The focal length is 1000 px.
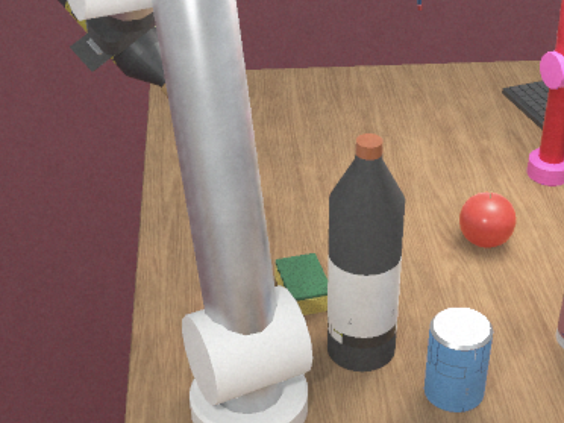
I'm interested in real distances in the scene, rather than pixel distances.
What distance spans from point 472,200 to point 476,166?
218 millimetres

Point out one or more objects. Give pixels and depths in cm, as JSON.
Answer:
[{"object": "bottle", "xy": [364, 261], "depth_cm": 115.0}]

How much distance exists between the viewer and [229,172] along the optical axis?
1.022 meters

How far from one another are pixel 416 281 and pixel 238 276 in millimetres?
405

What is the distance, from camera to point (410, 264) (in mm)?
1426

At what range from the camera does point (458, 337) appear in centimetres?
113.7

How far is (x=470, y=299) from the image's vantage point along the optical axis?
53.57 inches

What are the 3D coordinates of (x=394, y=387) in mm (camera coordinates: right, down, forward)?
(139, 217, 1227)

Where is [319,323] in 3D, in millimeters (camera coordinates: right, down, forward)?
(49, 149, 1327)

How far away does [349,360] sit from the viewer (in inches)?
48.98

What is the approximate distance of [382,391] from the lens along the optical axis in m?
1.221

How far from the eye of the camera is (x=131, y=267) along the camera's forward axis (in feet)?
8.887

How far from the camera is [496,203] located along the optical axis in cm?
141.6
